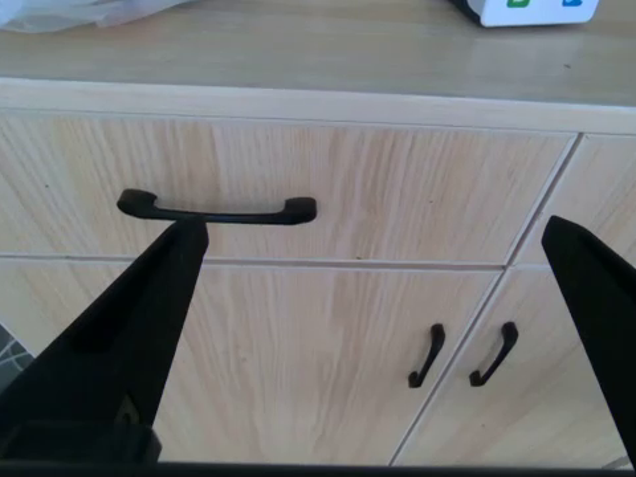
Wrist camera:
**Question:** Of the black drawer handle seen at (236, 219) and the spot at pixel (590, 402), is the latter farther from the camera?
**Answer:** yes

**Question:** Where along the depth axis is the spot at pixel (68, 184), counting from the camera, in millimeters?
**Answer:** approximately 304 mm

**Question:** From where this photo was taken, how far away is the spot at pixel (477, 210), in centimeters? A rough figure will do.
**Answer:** approximately 32 cm

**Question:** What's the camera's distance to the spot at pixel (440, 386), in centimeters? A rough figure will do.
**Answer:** approximately 50 cm

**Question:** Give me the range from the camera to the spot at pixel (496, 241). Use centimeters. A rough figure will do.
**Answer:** approximately 34 cm

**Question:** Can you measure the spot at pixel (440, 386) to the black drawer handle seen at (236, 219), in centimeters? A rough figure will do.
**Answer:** approximately 34 cm

